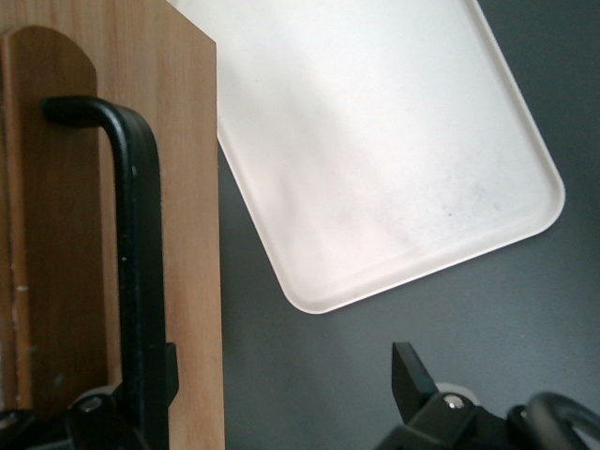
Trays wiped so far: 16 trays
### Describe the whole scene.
A pale, round-cornered tray rests at an angle on a dark grey surface. On the left is a light wooden panel with a darker wooden piece and a black handle. Black gripper parts show along the bottom edge.

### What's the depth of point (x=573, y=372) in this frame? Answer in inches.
12.7 in

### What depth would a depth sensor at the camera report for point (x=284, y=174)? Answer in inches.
14.8 in

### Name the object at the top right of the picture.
A white tray

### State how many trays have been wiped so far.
So far, 16 trays have been wiped.

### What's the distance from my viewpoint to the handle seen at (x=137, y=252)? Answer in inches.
4.0 in

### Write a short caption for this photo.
A robot gripper's view of a pale tray on a dark grey surface beside a wooden panel with a black handle.

